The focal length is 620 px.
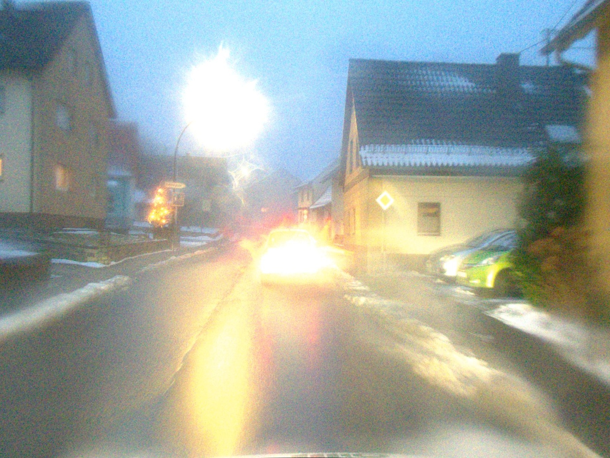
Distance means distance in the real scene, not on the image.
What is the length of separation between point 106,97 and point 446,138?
2156cm

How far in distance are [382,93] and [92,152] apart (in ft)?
56.6

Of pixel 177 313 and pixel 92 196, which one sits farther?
pixel 92 196

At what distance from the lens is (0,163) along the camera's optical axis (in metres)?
25.5

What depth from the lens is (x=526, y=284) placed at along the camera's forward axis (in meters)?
10.1

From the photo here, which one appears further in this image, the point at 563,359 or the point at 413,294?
the point at 413,294

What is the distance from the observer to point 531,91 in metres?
21.0

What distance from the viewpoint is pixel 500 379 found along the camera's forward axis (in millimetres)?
5938

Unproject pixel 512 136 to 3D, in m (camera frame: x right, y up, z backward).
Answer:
(6.67, 2.83, -19.76)

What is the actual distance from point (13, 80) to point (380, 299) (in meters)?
20.6

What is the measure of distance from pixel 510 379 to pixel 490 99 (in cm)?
1713

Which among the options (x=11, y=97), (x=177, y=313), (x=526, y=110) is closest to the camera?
(x=177, y=313)

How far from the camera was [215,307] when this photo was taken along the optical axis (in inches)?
455

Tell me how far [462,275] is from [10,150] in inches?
779

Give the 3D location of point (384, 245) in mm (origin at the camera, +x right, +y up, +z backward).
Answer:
(2441, -477, -18846)

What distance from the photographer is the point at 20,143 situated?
25378 millimetres

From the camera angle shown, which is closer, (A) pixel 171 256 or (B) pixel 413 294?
(B) pixel 413 294

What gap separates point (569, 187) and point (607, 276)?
209cm

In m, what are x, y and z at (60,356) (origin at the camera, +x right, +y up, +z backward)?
(-2.86, -1.42, -7.25)

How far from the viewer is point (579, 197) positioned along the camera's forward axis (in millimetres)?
10086

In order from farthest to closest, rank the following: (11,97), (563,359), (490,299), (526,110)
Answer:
(11,97) → (526,110) → (490,299) → (563,359)

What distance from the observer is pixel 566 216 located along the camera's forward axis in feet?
30.5

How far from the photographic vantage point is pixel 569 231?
9435 millimetres
